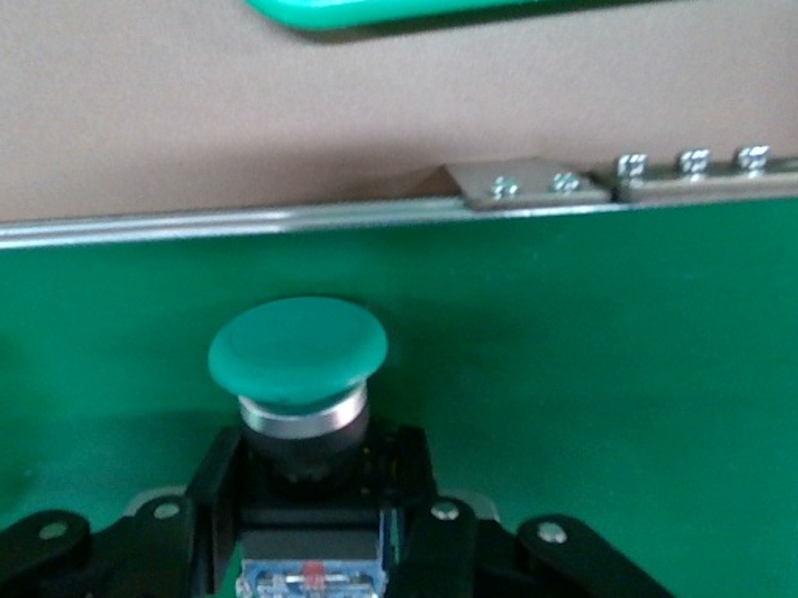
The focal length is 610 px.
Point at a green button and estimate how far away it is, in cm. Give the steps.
Location: (300, 350)
Endpoints: (210, 351), (386, 351)
Span in pixels = 386 - 210 = 176 px
True span ≈ 3.9 cm
Depth = focal length * true span / span in pixels = 610 * 3.9 / 176 = 13.5 cm
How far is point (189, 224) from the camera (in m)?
0.154
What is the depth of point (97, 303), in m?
0.152
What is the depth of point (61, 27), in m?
0.205
